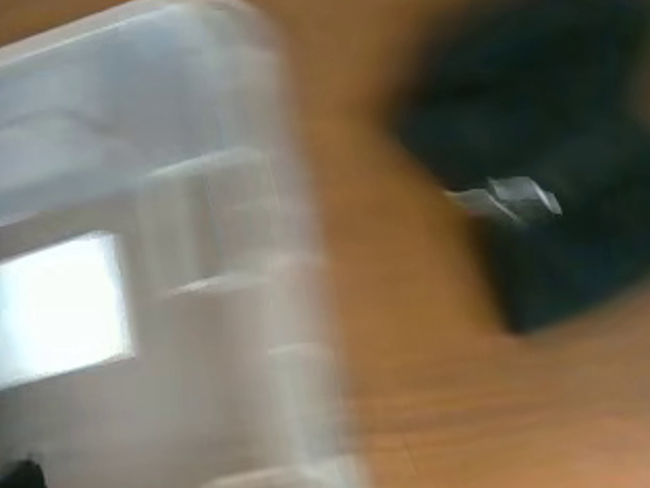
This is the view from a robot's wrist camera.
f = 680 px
- What is the distance between the camera and pixel (538, 44)?
- Seen from the camera, pixel (538, 44) lies at a depth of 354 mm.
- Give me the range from the camera to pixel (202, 466).
- The camera is separated from pixel (202, 466) by 354 mm.
- Please give distance of pixel (345, 395) from pixel (364, 306).
- The straight-line distance between pixel (345, 395) and pixel (364, 306) is 47 mm.
- depth of pixel (156, 88)
- From the viewpoint of this photo, pixel (156, 88) is 287 mm away.
- So how far away from us is pixel (511, 237) in this picture?
- Seen from the camera, pixel (511, 237) lies at a depth of 341 mm.
- What distance separates pixel (100, 372) from pixel (511, 237)?
- The estimated distance from pixel (511, 237) to pixel (100, 372) is 233 mm.
